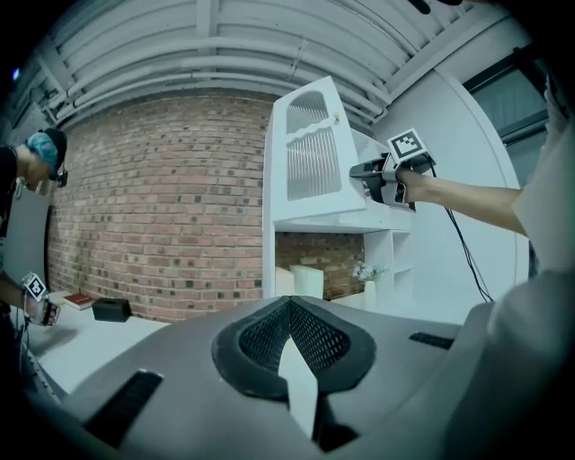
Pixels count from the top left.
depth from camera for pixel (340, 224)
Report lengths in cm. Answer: approx. 55.5 cm
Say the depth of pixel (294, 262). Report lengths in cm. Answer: approx. 80.1 cm
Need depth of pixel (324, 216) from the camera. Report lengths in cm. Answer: approx. 53.3 cm
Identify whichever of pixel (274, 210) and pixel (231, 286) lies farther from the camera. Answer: pixel (231, 286)
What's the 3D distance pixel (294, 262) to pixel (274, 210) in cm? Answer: approx. 43.5 cm
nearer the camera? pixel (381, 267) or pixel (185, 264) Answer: pixel (185, 264)
